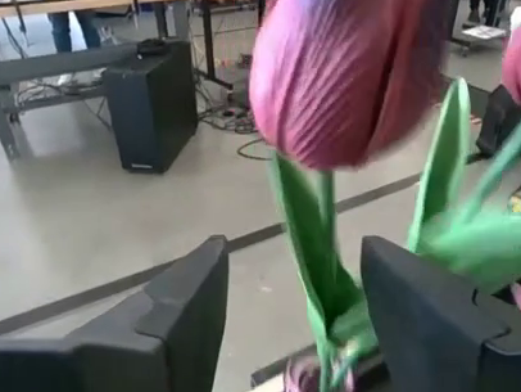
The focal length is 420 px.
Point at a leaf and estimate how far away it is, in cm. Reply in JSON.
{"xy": [442, 175], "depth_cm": 15.5}
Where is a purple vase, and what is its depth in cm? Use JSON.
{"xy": [302, 373], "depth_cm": 20.1}
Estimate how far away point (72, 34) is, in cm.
283.4
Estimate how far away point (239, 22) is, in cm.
465.2
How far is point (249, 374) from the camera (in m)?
1.257
